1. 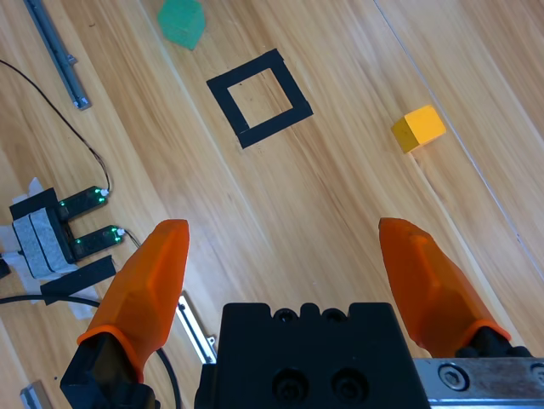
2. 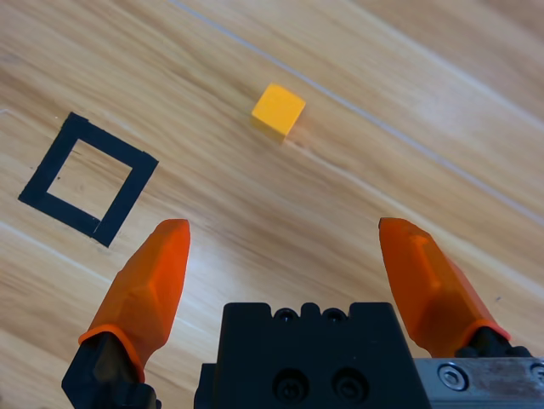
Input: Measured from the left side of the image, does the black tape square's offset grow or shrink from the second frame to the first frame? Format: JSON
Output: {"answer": "grow"}
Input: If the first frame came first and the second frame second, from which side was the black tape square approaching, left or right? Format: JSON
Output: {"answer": "right"}
